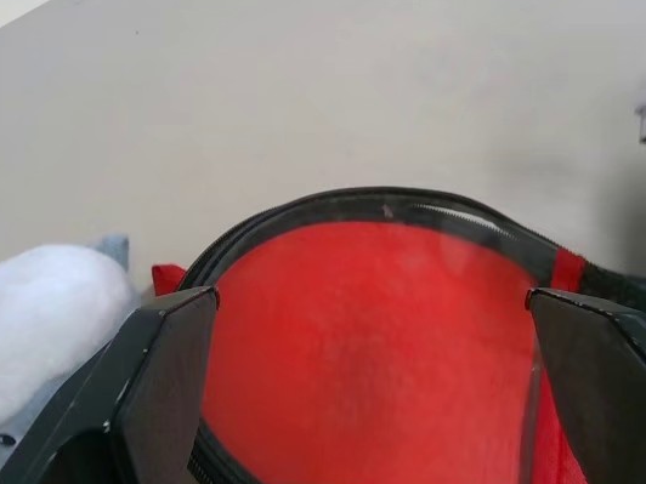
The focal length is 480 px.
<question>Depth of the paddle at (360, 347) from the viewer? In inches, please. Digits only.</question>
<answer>7.6</answer>
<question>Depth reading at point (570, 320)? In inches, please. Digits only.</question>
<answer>3.4</answer>
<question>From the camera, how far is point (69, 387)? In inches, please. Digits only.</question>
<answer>2.5</answer>
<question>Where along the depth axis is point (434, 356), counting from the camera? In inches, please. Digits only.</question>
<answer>7.7</answer>
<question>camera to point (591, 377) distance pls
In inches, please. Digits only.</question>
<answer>3.0</answer>
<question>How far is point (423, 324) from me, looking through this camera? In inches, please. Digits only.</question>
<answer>8.0</answer>
